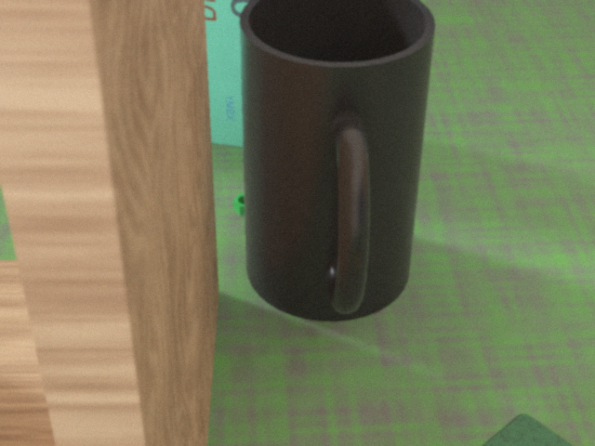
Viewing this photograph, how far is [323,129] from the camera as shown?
33.0 centimetres

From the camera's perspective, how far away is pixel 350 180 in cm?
30.8

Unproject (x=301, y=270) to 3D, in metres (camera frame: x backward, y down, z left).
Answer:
(-0.370, 0.018, -0.002)

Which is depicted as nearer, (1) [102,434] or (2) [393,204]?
(1) [102,434]

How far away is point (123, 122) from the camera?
0.521 ft

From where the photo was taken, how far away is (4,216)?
0.433 meters

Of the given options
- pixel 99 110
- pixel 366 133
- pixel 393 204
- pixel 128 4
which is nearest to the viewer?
pixel 99 110

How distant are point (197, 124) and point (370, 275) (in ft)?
0.353

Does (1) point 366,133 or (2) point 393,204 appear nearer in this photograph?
(1) point 366,133

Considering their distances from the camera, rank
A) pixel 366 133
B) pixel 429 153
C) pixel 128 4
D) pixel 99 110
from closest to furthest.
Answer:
pixel 99 110 → pixel 128 4 → pixel 366 133 → pixel 429 153

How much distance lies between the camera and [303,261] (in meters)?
0.367

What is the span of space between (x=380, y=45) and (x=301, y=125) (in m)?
0.063

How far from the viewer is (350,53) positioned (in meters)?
0.383

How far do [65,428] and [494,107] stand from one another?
36.8 centimetres

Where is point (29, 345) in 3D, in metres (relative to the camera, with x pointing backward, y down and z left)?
(-0.348, 0.042, 0.093)

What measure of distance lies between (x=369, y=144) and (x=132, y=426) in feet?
0.573

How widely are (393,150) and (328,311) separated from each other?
7.2 centimetres

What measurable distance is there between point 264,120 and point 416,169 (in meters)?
0.060

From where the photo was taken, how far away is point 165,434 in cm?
21.8

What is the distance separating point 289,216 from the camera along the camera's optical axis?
0.357 metres

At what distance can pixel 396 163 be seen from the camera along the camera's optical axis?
0.347m

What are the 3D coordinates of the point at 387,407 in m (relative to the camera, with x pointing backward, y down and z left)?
(-0.349, 0.064, -0.031)
